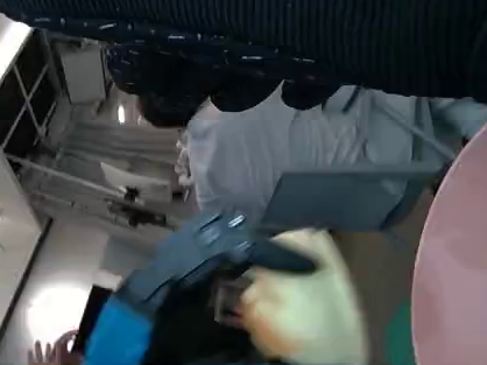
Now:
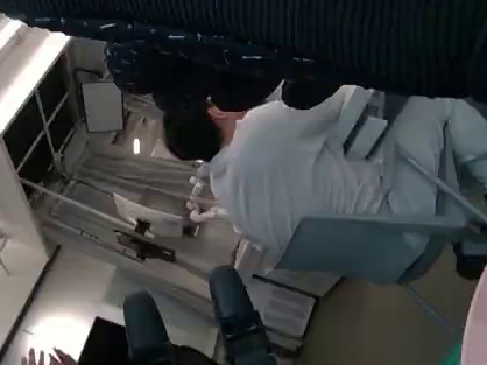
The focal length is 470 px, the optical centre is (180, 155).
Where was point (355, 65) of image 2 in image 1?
on the gripper
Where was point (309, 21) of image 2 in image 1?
on the gripper
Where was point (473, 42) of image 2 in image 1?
on the gripper
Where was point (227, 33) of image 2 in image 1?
on the gripper
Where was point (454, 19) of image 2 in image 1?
on the gripper
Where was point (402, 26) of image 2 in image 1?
on the gripper
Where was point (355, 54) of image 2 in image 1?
on the gripper
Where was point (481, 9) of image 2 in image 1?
on the gripper
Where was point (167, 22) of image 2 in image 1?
on the gripper
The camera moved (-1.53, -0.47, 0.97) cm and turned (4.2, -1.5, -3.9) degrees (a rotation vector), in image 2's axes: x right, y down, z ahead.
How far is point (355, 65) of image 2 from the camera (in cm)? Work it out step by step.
In image 1: it moves with the camera, so can't triangulate
Depth ≈ 6.6 cm
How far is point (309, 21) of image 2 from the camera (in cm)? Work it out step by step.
In image 1: it moves with the camera, so can't triangulate
Depth ≈ 6.5 cm
